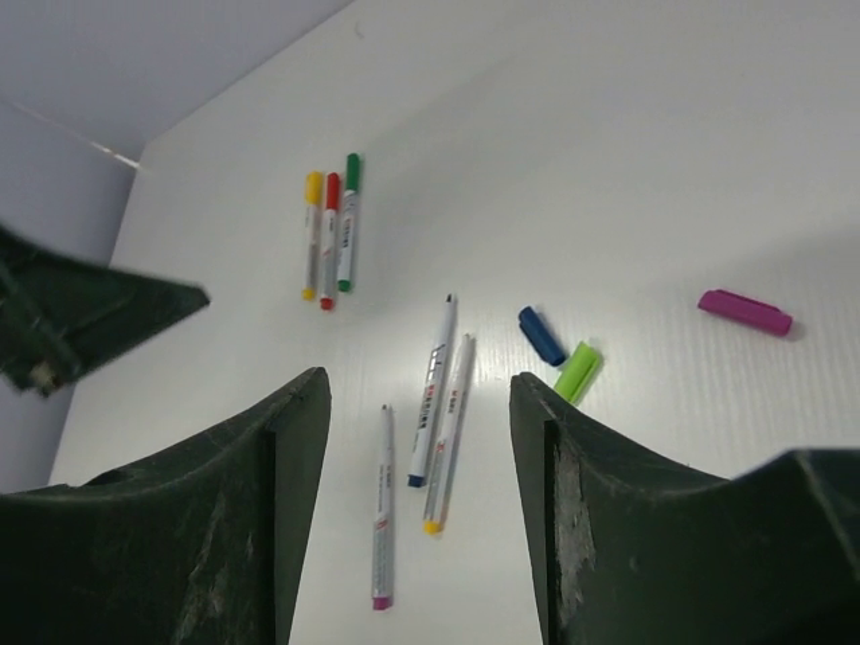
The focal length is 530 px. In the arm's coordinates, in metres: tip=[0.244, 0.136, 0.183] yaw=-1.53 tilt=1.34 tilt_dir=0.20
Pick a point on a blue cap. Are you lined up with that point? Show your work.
Blue cap: at (547, 348)
Where the gripper would land if it went straight down: (624, 458)
Offset right in the image ≈ -0.034 m
Offset up in the image ≈ 0.066 m
Image right, in the arm's axes = (cos(yaw), sin(yaw)) = (cos(-1.53), sin(-1.53)) = (0.041, -0.999)
Image up, in the arm's axes = (-sin(yaw), cos(yaw)) = (0.999, 0.041)
Move = offset right × image right + offset up × image up = -0.034 × (0.041, -0.999) + 0.066 × (0.999, 0.041) = (0.065, 0.037) m
New position = tip + move = (0.244, 0.136) + (0.065, 0.037) = (0.309, 0.173) m
Length of the move = √(0.065² + 0.037²) = 0.075 m
Lined up (within 0.02 m)? 0.075 ≥ 0.02, so no
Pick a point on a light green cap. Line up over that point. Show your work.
Light green cap: at (581, 368)
Where the gripper would land if it went straight down: (624, 458)
Offset right in the image ≈ -0.015 m
Offset up in the image ≈ 0.051 m
Image right, in the arm's axes = (cos(yaw), sin(yaw)) = (cos(-1.53), sin(-1.53)) = (0.041, -0.999)
Image up, in the arm's axes = (-sin(yaw), cos(yaw)) = (0.999, 0.041)
Move = offset right × image right + offset up × image up = -0.015 × (0.041, -0.999) + 0.051 × (0.999, 0.041) = (0.050, 0.017) m
New position = tip + move = (0.244, 0.136) + (0.050, 0.017) = (0.294, 0.153) m
Length of the move = √(0.050² + 0.017²) = 0.053 m
Already lined up (within 0.02 m)? 0.053 ≥ 0.02, so no
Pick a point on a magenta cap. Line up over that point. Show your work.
Magenta cap: at (723, 303)
Where the gripper would land if it went straight down: (624, 458)
Offset right in the image ≈ 0.064 m
Offset up in the image ≈ 0.071 m
Image right, in the arm's axes = (cos(yaw), sin(yaw)) = (cos(-1.53), sin(-1.53)) = (0.041, -0.999)
Image up, in the arm's axes = (-sin(yaw), cos(yaw)) = (0.999, 0.041)
Move = offset right × image right + offset up × image up = 0.064 × (0.041, -0.999) + 0.071 × (0.999, 0.041) = (0.074, -0.061) m
New position = tip + move = (0.244, 0.136) + (0.074, -0.061) = (0.318, 0.075) m
Length of the move = √(0.074² + (-0.061)²) = 0.096 m
Already lined up (within 0.02 m)? 0.096 ≥ 0.02, so no
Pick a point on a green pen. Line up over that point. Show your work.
Green pen: at (354, 161)
Where the gripper would land if it went straight down: (624, 458)
Offset right in the image ≈ -0.208 m
Offset up in the image ≈ 0.289 m
Image right, in the arm's axes = (cos(yaw), sin(yaw)) = (cos(-1.53), sin(-1.53)) = (0.041, -0.999)
Image up, in the arm's axes = (-sin(yaw), cos(yaw)) = (0.999, 0.041)
Move = offset right × image right + offset up × image up = -0.208 × (0.041, -0.999) + 0.289 × (0.999, 0.041) = (0.280, 0.220) m
New position = tip + move = (0.244, 0.136) + (0.280, 0.220) = (0.524, 0.356) m
Length of the move = √(0.280² + 0.220²) = 0.356 m
Already lined up (within 0.02 m)? 0.356 ≥ 0.02, so no
